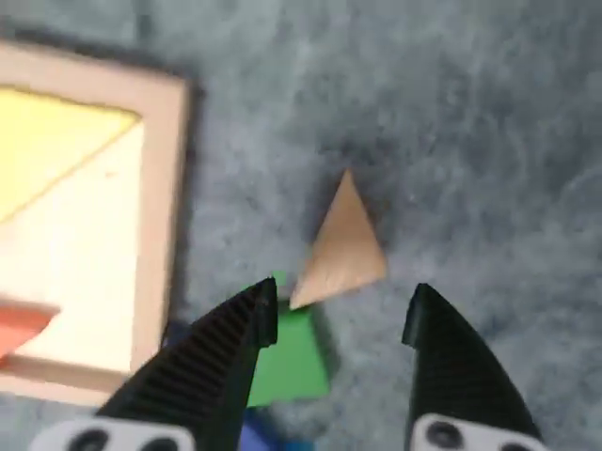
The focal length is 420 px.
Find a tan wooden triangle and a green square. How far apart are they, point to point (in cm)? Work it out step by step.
Tan wooden triangle: at (342, 249), depth ≈ 13.0 cm
Green square: at (294, 355), depth ≈ 14.8 cm
Offset in the image plane ≈ 4.1 cm
Depth offset = 14.8 - 13.0 = 1.8 cm
Straight-line distance = sqrt(offset in the image plane^2 + depth offset^2) = sqrt(4.1^2 + 1.8^2) = 4.5 cm
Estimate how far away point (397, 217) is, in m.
0.132
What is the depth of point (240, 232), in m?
0.137
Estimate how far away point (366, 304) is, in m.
0.146
